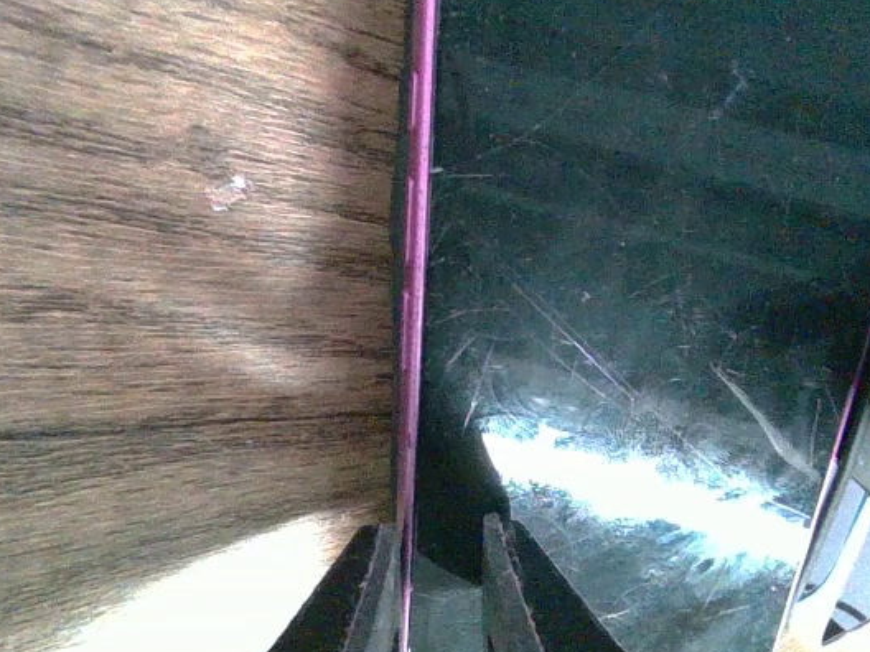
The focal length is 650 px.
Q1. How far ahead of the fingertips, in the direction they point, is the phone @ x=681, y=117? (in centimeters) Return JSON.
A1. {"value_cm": 2.6}

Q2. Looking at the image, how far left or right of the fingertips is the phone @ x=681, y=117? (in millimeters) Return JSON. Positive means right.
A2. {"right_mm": 35}

